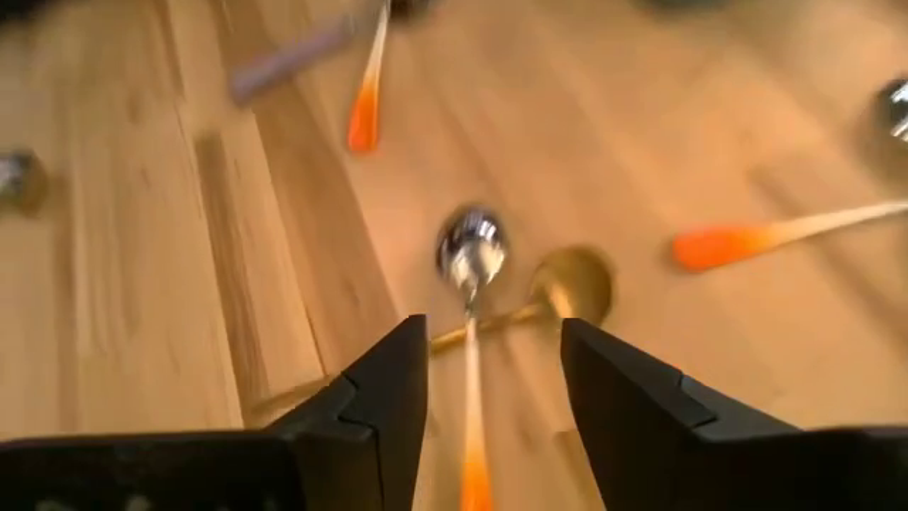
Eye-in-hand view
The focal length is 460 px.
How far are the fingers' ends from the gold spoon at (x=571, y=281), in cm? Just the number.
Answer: 9.6
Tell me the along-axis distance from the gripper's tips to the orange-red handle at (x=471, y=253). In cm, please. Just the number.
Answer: 10.8
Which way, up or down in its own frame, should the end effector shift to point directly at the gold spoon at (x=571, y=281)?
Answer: down
